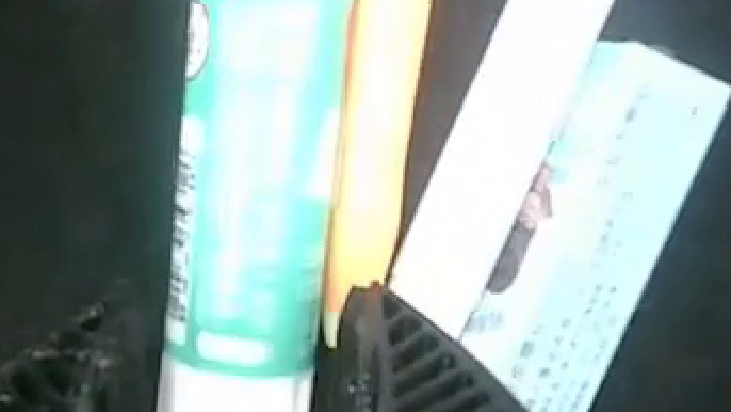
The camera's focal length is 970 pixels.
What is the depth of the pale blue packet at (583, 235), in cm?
13.3
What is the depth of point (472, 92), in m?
0.12
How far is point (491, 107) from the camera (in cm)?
12.2
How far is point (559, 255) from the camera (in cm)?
12.3
